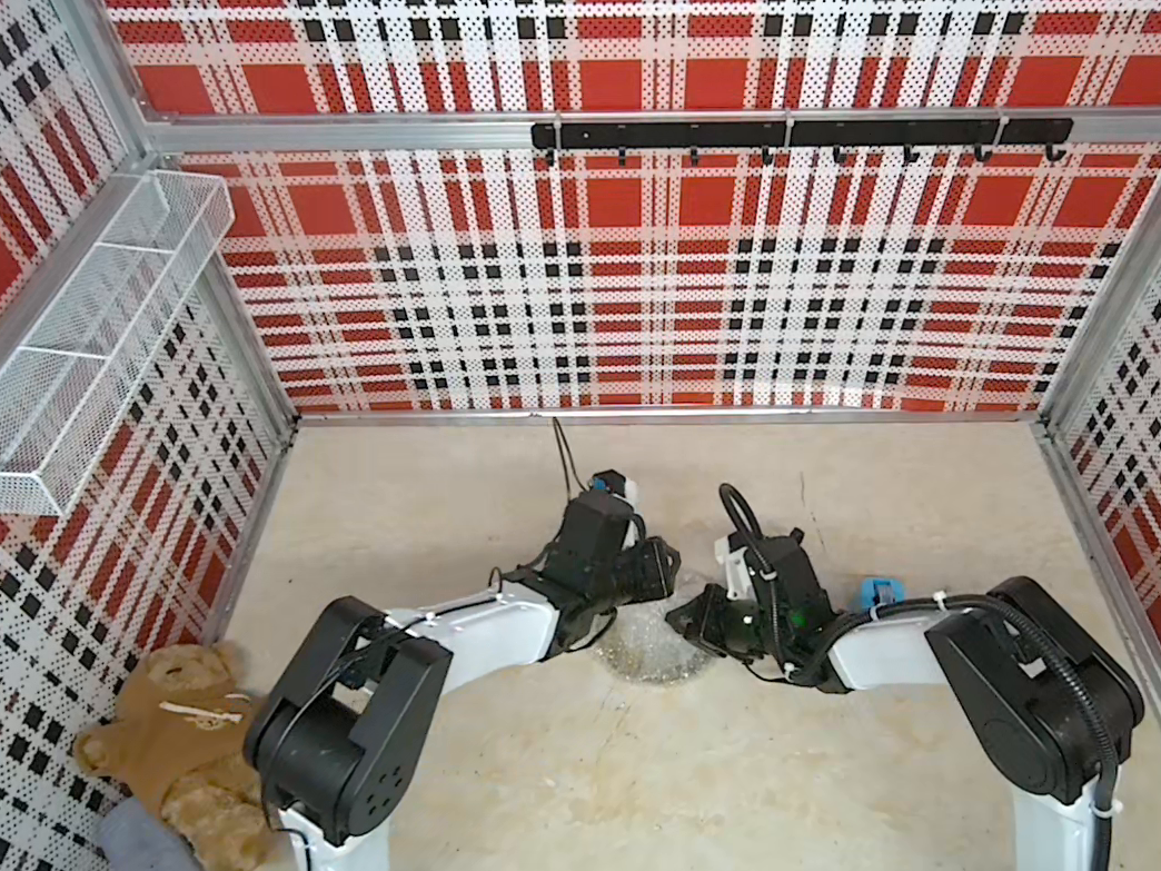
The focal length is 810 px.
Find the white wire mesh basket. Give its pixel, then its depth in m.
(28, 447), 0.694 m
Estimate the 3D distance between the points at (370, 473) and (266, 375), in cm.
21.7
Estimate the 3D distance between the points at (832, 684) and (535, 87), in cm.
70.2
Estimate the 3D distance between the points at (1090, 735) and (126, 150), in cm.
108.4
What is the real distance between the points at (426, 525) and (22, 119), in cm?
59.7
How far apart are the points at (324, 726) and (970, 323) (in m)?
1.018
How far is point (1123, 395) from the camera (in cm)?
112.2
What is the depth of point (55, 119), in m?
0.800
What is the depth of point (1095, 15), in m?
0.842
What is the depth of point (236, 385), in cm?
116.2
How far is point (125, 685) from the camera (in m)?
0.873
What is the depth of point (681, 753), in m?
0.909
